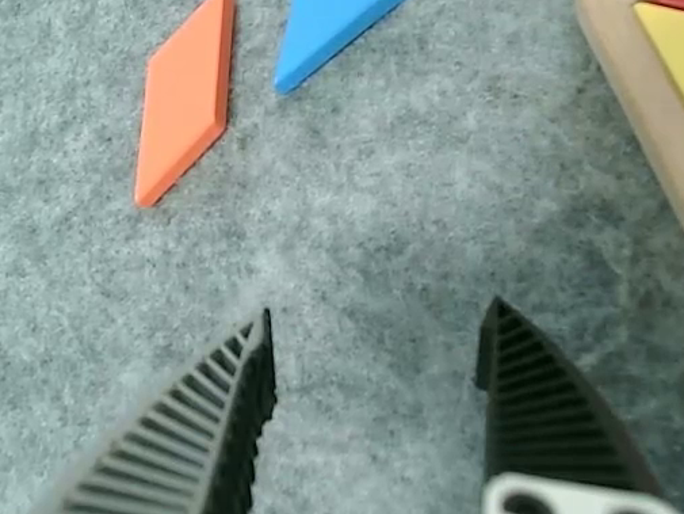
Operator: Please estimate how far pixel (616,80) lies from pixel (489,210).
[1] 2 centimeters [2] 4 centimeters
Robot: [2] 4 centimeters
Operator: Give the depth of pixel (616,80) relative to the camera.
[1] 16 centimeters [2] 30 centimeters
Robot: [1] 16 centimeters
Operator: How much distance separates the camera from pixel (614,14)?
[1] 16 centimeters [2] 32 centimeters
Robot: [1] 16 centimeters
Operator: What's the distance to pixel (484,87) from the camera position?
[1] 9 centimeters [2] 17 centimeters
Robot: [2] 17 centimeters
Operator: Is pixel (489,210) more than 8.5 centimeters from where the picture was taken?
[1] Yes [2] No
Robot: [1] Yes
Operator: How far does pixel (537,106) lie from the point of view of this shot?
[1] 5 centimeters [2] 17 centimeters [3] 9 centimeters [4] 32 centimeters
Robot: [2] 17 centimeters
Operator: I want to know how far pixel (477,128) is from the camera.
[1] 4 centimeters [2] 8 centimeters [3] 17 centimeters [4] 37 centimeters
Robot: [3] 17 centimeters
